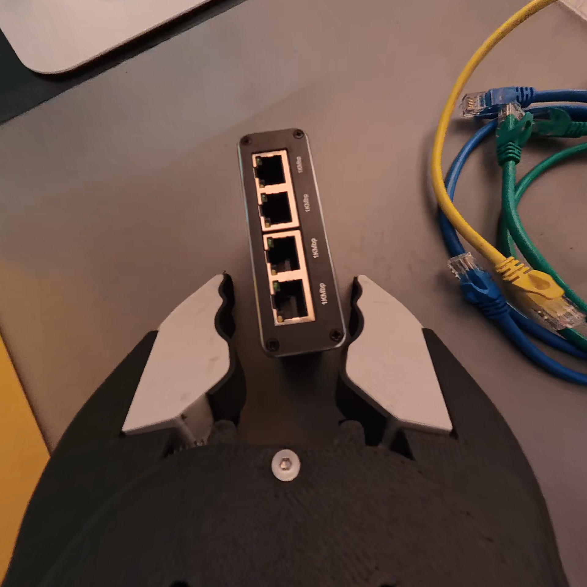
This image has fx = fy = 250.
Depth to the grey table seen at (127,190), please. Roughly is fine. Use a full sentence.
The range from the camera to the grey table seen at (127,190) is 6 inches.
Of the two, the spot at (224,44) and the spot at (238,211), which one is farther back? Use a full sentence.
Comparing the spot at (238,211) and the spot at (224,44), the more distant object is the spot at (224,44).
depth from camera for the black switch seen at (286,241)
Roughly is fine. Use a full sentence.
Relative to the camera, the black switch seen at (286,241) sits at a depth of 4 inches.
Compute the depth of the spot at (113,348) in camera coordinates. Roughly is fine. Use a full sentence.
The spot at (113,348) lies at roughly 5 inches from the camera.
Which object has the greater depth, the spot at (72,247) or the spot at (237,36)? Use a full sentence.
In this photo, of the spot at (72,247) and the spot at (237,36), the more distant one is the spot at (237,36).
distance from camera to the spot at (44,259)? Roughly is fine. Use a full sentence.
From the lens, the spot at (44,259) is about 6 inches away.
